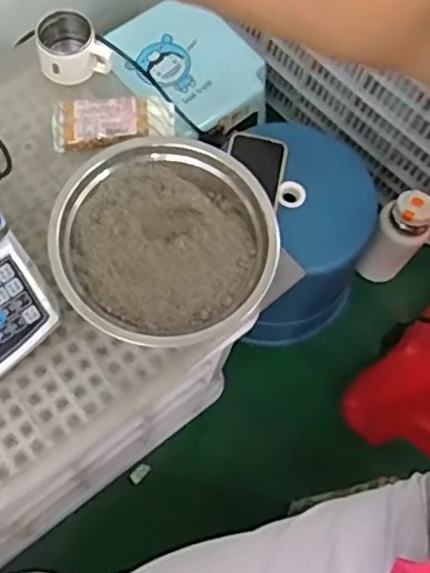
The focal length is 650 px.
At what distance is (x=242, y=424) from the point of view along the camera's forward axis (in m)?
1.039

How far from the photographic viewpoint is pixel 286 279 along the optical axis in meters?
0.694

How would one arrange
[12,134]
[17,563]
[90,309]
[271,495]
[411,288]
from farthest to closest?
[411,288] → [271,495] → [17,563] → [12,134] → [90,309]

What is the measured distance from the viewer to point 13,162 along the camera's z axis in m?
0.738

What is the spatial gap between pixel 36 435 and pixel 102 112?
35.7 cm

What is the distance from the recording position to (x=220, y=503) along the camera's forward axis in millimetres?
1003

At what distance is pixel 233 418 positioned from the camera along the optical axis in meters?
1.040

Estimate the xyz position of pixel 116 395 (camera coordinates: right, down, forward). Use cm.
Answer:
(-9.7, 10.5, 64.1)

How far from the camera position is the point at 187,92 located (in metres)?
0.967

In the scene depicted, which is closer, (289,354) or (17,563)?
(17,563)

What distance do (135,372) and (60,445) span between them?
0.098 meters

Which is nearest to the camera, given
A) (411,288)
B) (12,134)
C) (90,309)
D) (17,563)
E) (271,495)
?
(90,309)

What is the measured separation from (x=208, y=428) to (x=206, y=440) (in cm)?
1.8

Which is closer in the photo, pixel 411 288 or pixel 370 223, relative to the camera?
pixel 370 223

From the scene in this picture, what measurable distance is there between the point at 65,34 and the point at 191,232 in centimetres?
32.8

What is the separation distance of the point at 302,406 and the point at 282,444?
66 millimetres

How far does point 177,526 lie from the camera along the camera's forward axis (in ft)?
3.213

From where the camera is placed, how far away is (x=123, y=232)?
638 millimetres

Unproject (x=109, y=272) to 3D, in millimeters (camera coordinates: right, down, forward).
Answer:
(-104, -14, 634)

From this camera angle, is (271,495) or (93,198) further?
(271,495)

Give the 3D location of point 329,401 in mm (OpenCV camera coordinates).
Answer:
(177, 178, 1062)

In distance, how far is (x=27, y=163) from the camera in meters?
0.736

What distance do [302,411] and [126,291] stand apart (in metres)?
0.510
